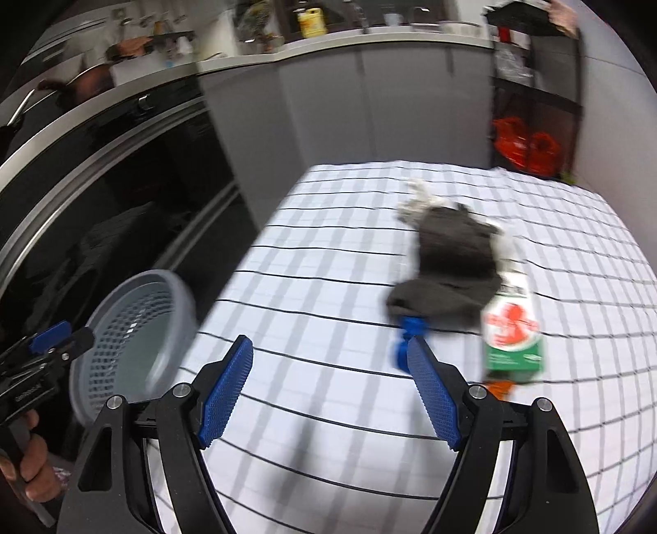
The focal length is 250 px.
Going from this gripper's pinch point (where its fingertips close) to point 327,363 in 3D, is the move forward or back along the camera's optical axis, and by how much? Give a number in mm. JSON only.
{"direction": "forward", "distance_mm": 78}

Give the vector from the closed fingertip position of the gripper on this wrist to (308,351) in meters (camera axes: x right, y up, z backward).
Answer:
(-0.020, -0.026, -0.089)

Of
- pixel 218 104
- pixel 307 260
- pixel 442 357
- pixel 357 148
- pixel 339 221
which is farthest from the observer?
pixel 357 148

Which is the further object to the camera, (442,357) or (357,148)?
(357,148)

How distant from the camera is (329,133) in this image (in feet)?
3.257

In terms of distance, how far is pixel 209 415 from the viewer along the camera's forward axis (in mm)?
64

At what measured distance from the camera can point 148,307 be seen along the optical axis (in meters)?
0.363

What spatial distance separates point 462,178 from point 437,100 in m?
0.670

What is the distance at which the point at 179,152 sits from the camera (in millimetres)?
484

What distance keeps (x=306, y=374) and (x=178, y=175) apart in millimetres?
567

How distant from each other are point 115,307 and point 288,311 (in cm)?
34.3

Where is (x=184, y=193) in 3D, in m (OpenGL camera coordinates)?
(-0.362, 0.216, -0.530)

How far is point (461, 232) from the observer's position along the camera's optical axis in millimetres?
190

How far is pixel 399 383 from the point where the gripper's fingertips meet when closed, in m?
0.088

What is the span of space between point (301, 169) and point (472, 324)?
1134 mm

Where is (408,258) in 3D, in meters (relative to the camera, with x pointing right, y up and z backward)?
(0.087, 0.025, -0.272)

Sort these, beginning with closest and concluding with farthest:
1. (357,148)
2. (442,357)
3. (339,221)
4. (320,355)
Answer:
1. (442,357)
2. (320,355)
3. (339,221)
4. (357,148)

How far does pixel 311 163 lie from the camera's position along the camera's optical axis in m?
1.134

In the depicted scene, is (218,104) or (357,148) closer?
(218,104)

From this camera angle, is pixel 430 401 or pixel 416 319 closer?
pixel 430 401

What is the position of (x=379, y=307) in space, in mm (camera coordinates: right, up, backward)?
(47, -26, -236)

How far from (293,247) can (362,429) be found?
0.759ft

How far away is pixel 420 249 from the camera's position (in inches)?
8.25

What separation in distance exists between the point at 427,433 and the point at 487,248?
0.497 ft

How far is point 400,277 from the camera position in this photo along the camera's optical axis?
256 millimetres

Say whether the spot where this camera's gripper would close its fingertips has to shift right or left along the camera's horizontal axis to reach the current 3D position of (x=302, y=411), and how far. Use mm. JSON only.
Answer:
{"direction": "left", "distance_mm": 23}

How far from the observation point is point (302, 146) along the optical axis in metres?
1.075
